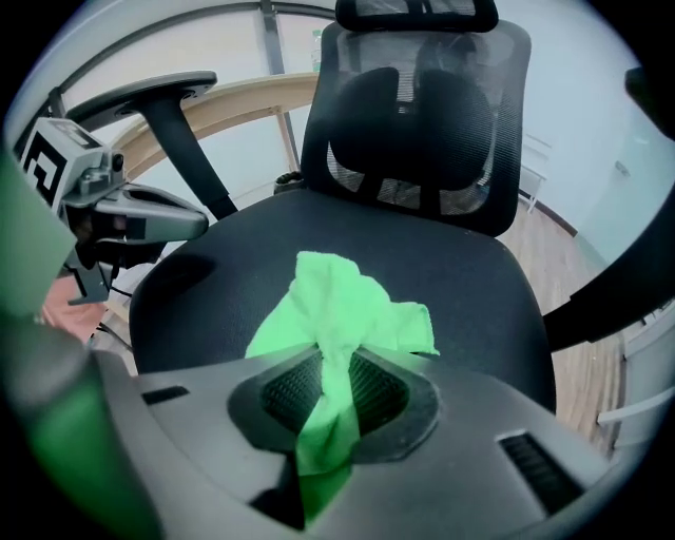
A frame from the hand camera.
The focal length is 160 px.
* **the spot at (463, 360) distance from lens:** 9.5 cm
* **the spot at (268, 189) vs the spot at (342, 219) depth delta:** 105.4 cm
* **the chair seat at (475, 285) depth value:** 14.1 cm
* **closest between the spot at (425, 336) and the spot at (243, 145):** The spot at (425, 336)
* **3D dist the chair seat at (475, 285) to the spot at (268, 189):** 158.7 cm
